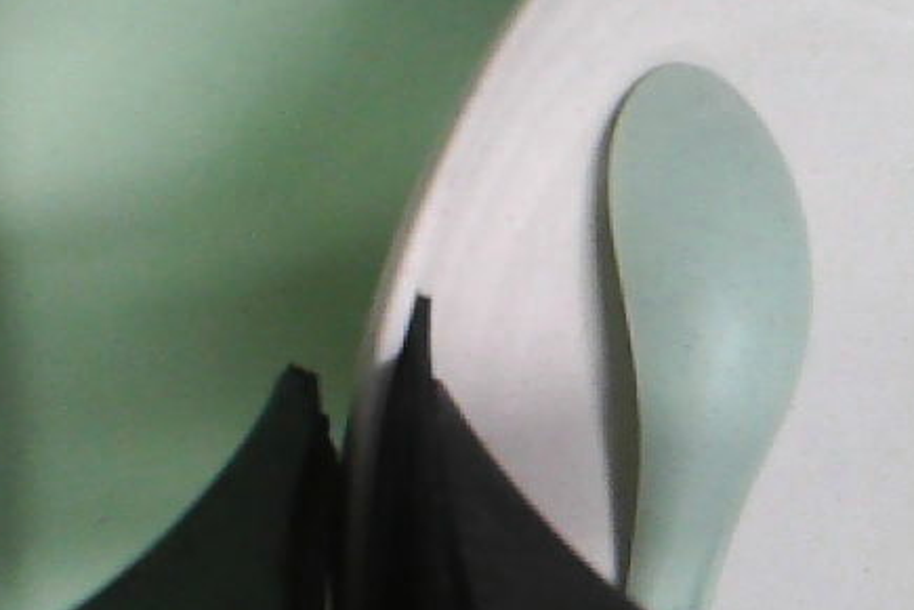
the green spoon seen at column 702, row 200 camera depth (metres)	0.18
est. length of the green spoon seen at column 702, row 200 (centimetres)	8
